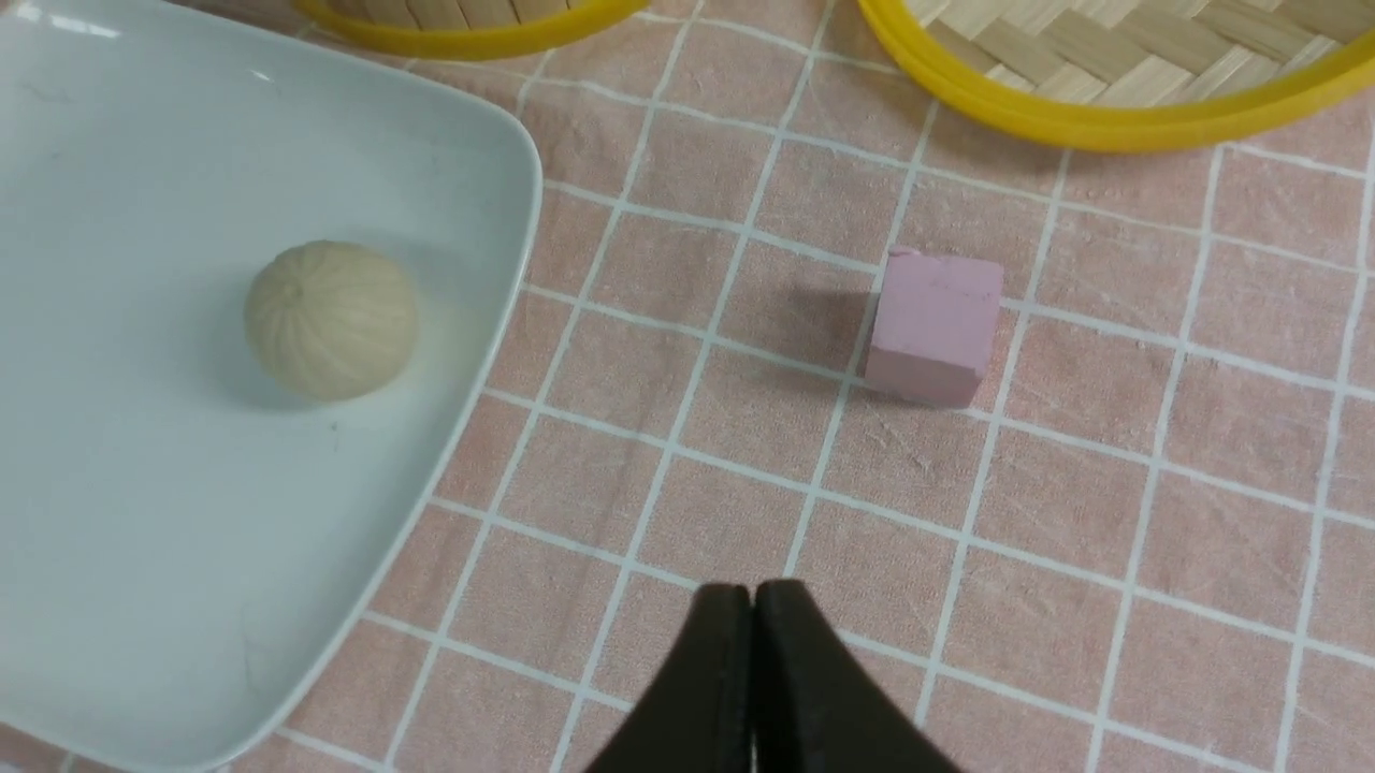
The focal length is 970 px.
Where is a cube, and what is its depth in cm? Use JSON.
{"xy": [942, 291], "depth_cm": 28.6}
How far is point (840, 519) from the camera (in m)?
0.303
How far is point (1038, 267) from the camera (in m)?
0.322
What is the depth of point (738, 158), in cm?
34.7
